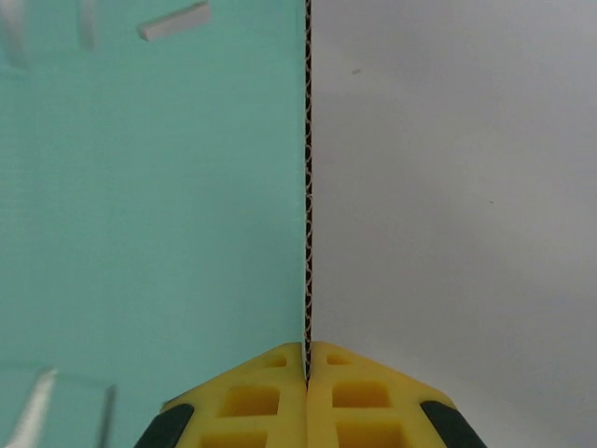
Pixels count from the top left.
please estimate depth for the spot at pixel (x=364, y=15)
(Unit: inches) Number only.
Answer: 8.2
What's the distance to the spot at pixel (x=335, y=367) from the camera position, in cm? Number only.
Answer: 7.7
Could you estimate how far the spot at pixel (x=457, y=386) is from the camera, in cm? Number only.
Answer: 16.3
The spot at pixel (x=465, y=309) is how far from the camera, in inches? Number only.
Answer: 6.7
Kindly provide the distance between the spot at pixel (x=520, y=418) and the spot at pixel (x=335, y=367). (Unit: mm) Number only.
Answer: 134
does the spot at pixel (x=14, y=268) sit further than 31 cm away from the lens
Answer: Nope.
